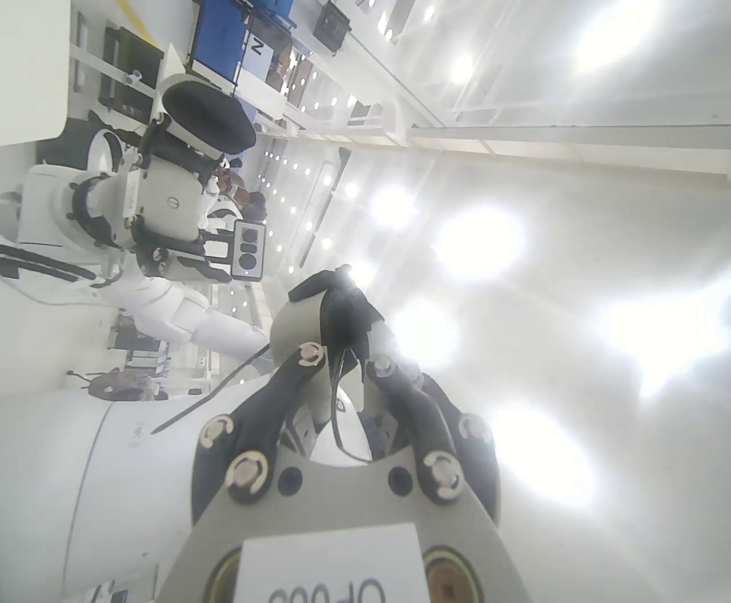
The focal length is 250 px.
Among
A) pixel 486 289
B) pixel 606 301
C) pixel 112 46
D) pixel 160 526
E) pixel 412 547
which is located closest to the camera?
pixel 412 547

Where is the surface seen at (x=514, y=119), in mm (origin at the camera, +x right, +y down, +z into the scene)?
(2378, -2633, 3715)

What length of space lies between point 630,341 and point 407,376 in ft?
13.274

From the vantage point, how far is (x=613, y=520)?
2.682m

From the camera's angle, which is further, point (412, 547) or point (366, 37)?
point (366, 37)

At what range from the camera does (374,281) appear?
5.101 m

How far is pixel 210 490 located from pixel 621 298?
4132 millimetres

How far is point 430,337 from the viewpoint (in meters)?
4.188

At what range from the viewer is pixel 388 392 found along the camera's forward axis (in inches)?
3.32

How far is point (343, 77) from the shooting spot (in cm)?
488.0

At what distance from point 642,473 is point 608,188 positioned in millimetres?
3146

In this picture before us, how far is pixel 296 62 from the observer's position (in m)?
5.414

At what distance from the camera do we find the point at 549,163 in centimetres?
350.9

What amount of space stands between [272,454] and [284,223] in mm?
7719

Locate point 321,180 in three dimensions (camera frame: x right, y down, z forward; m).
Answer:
(-0.808, -3.147, 6.732)

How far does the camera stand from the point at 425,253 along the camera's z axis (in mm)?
4465

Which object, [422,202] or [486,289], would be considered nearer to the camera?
[486,289]

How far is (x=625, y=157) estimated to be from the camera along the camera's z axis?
2913 millimetres

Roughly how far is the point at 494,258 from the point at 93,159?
439.6 cm

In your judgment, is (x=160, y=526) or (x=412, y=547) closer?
(x=412, y=547)

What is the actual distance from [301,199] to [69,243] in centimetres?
767.5

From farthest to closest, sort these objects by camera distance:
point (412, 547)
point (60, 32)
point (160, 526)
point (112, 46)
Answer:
1. point (112, 46)
2. point (60, 32)
3. point (160, 526)
4. point (412, 547)

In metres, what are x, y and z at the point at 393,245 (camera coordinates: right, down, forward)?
(0.820, -1.050, 4.954)
